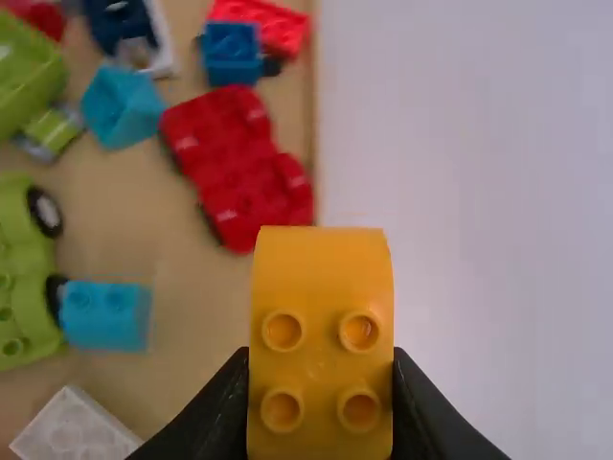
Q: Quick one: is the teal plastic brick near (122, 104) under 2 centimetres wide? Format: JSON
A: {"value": false}
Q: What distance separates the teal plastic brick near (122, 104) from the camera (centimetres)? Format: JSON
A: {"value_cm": 20.2}
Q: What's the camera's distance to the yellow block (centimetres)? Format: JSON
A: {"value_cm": 8.5}
